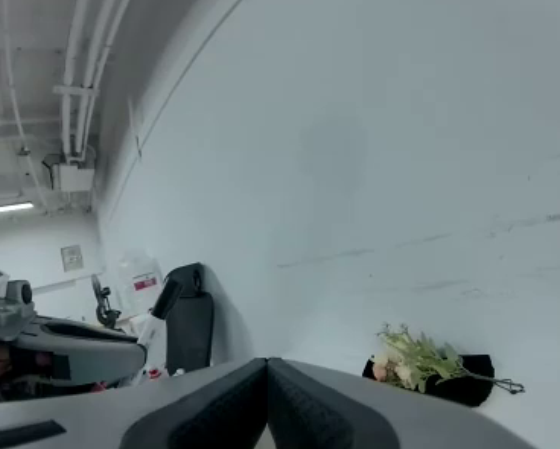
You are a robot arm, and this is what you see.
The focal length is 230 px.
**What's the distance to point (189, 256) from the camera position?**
approx. 1.3 m

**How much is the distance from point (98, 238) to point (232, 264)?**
approx. 4.8 m

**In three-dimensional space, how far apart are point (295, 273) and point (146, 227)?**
approx. 1.5 m

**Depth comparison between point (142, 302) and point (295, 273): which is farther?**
point (142, 302)

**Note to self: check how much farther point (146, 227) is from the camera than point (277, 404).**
approx. 1.6 m

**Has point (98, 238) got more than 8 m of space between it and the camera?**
no

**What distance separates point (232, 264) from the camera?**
approx. 1.0 m

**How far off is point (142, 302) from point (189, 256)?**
approx. 0.7 m

